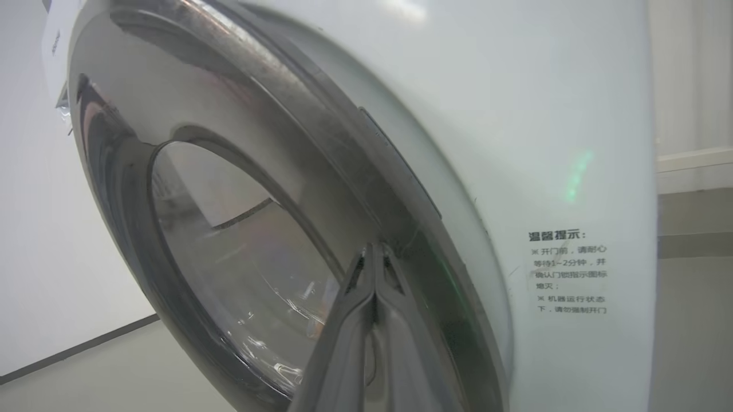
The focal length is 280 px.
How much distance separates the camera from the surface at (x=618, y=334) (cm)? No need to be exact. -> 11cm.
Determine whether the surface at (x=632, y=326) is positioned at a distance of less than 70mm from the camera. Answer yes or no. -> No.
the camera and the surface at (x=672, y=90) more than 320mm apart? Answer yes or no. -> Yes.
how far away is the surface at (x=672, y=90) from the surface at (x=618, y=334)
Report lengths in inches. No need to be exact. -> 33in.
